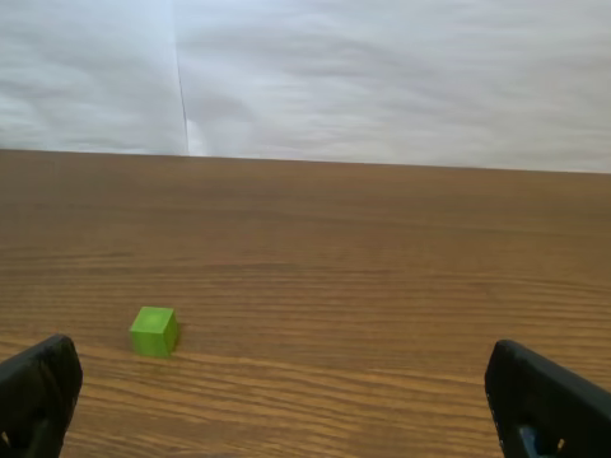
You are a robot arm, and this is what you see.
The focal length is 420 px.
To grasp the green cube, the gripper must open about 4 cm.
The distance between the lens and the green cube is 30 cm.
